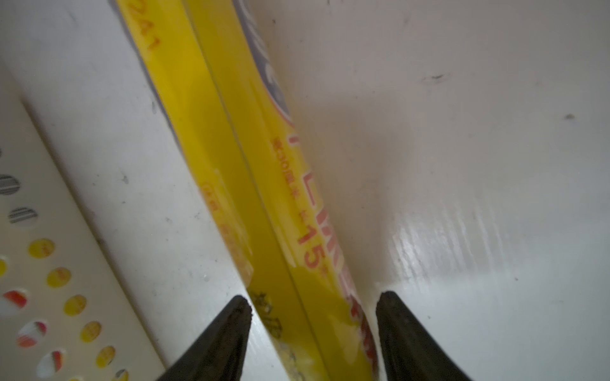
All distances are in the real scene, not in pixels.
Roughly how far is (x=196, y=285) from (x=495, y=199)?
15.0cm

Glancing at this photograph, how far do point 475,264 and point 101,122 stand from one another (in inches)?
7.32

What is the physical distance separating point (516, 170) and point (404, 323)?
7.4 centimetres

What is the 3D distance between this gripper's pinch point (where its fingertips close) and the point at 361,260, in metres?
0.032

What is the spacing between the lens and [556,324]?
100mm

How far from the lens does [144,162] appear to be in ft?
0.341

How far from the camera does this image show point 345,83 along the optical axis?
87 mm

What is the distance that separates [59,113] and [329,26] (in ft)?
0.433

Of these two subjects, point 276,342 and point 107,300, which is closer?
point 276,342

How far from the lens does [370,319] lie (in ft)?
0.360

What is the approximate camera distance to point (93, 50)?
0.311 ft

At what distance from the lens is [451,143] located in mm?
88

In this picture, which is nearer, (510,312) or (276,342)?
(276,342)

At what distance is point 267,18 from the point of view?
85 mm

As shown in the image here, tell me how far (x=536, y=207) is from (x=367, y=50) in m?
0.093

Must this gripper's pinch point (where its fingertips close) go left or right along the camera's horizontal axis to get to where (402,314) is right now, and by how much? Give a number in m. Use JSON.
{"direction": "right", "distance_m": 0.035}

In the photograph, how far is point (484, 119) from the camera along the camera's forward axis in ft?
0.278

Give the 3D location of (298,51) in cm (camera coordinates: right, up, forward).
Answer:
(-0.3, 5.2, 8.7)

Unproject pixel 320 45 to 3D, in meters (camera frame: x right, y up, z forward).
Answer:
(0.006, 0.053, 0.085)

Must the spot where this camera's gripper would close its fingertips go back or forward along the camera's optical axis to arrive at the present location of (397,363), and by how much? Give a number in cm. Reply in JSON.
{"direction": "back", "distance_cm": 2.0}

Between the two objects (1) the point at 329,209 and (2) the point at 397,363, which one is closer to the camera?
(2) the point at 397,363

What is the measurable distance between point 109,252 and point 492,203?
19.2cm

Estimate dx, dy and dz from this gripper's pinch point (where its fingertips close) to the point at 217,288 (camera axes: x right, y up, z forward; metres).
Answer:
(-0.049, 0.000, 0.021)

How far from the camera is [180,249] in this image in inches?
4.44

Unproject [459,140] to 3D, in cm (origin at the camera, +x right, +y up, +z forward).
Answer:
(6.3, 1.8, 8.7)
